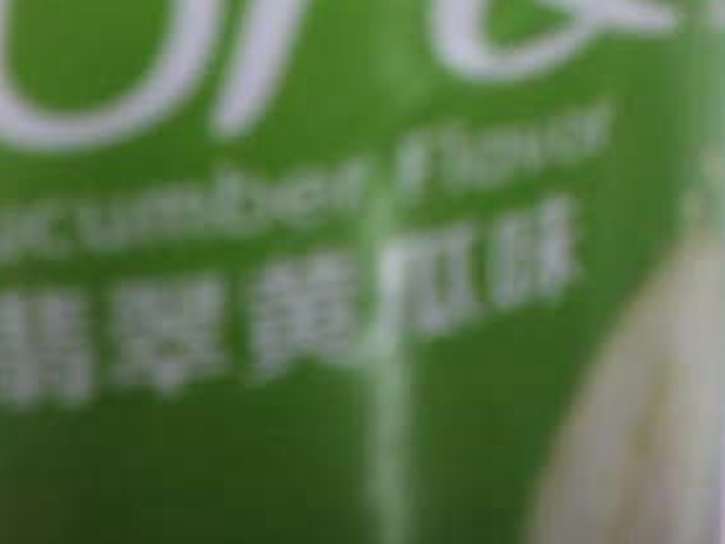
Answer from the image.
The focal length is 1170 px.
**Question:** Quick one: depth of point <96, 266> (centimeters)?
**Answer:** 5.5 centimeters.

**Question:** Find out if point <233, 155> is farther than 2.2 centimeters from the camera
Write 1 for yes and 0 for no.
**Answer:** 1

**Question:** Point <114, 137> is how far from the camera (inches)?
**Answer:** 2.1 inches.

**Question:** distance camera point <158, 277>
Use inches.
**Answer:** 2.2 inches.

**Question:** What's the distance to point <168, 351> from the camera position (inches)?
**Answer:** 2.2 inches.

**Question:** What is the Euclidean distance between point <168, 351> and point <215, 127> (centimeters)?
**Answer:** 1.1 centimeters.

